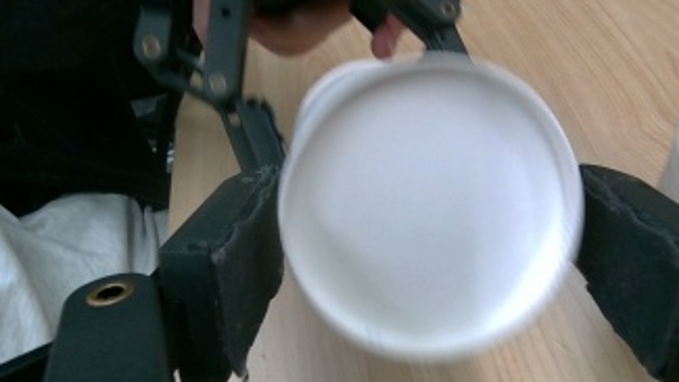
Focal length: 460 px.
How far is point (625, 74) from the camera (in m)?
0.29
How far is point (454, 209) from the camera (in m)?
0.09
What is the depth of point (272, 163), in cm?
14.1
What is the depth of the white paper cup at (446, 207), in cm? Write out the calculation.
Real size ≈ 5.7 cm
Opposite edges: (278, 207), (581, 207)
Size in the image = 581 - 278 = 303 px
Distance from the camera = focal length * real size / size in the image = 460 * 5.7 / 303 = 8.7 cm
